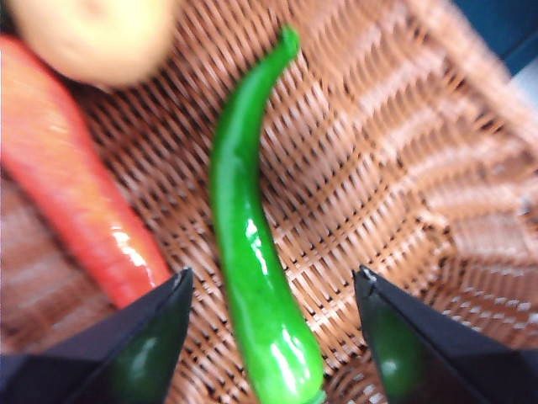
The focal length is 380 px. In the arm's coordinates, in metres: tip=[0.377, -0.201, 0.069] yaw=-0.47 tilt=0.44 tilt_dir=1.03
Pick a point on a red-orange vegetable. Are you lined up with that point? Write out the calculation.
Red-orange vegetable: at (75, 185)
Where the gripper would land: (273, 274)
Gap right in the picture ~ -0.076 m
Gap up in the picture ~ 0.034 m
Picture right, in the arm's axes = (cos(yaw), sin(yaw)) = (cos(-0.47), sin(-0.47)) = (0.892, -0.453)
Picture up, in the arm's axes = (-sin(yaw), cos(yaw)) = (0.453, 0.892)
Move = gap right * picture right + gap up * picture up = -0.076 * (0.892, -0.453) + 0.034 * (0.453, 0.892) = (-0.052, 0.065) m
New position = tip + move = (0.377, -0.201) + (-0.052, 0.065) = (0.325, -0.136) m
Length of the move = sqrt((-0.052)**2 + 0.065**2) = 0.083 m
Lined up (within 0.02 m)? 0.083 >= 0.02, so no
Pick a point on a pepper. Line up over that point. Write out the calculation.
Pepper: at (251, 245)
Where the gripper would land: (273, 274)
Gap right in the picture ~ -0.008 m
Gap up in the picture ~ 0.012 m
Picture right, in the arm's axes = (cos(yaw), sin(yaw)) = (cos(-0.47), sin(-0.47)) = (0.892, -0.453)
Picture up, in the arm's axes = (-sin(yaw), cos(yaw)) = (0.453, 0.892)
Move = gap right * picture right + gap up * picture up = -0.008 * (0.892, -0.453) + 0.012 * (0.453, 0.892) = (-0.002, 0.014) m
New position = tip + move = (0.377, -0.201) + (-0.002, 0.014) = (0.375, -0.187) m
Length of the move = sqrt((-0.002)**2 + 0.014**2) = 0.014 m
Lined up to begin with (within 0.02 m)? 0.014 < 0.02, so yes
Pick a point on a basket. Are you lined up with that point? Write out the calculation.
Basket: at (396, 143)
Where the gripper would land: (273, 274)
Gap right in the picture ~ 0.056 m
Gap up in the picture ~ 0.057 m
Picture right, in the arm's axes = (cos(yaw), sin(yaw)) = (cos(-0.47), sin(-0.47)) = (0.892, -0.453)
Picture up, in the arm's axes = (-sin(yaw), cos(yaw)) = (0.453, 0.892)
Move = gap right * picture right + gap up * picture up = 0.056 * (0.892, -0.453) + 0.057 * (0.453, 0.892) = (0.076, 0.025) m
New position = tip + move = (0.377, -0.201) + (0.076, 0.025) = (0.453, -0.176) m
Length of the move = sqrt(0.076**2 + 0.025**2) = 0.080 m
Lined up (within 0.02 m)? 0.080 >= 0.02, so no
